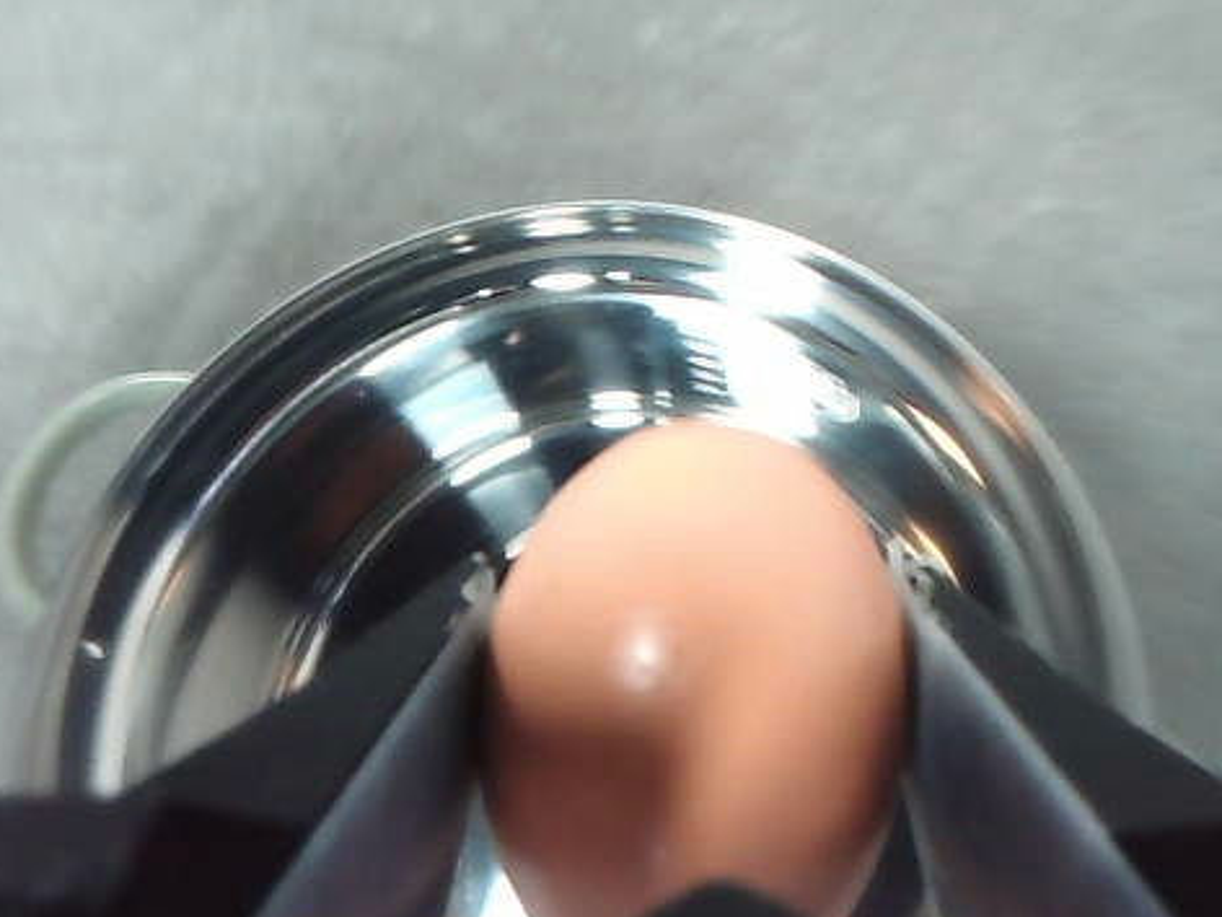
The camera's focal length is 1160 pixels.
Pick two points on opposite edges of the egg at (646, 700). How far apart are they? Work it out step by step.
Physical size ≈ 3.9 cm
Opposite edges: (485, 700), (904, 700)
Size in pixels = 904 − 485 = 419 px
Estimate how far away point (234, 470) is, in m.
0.274
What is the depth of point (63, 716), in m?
0.252
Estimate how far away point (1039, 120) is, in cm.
46.7
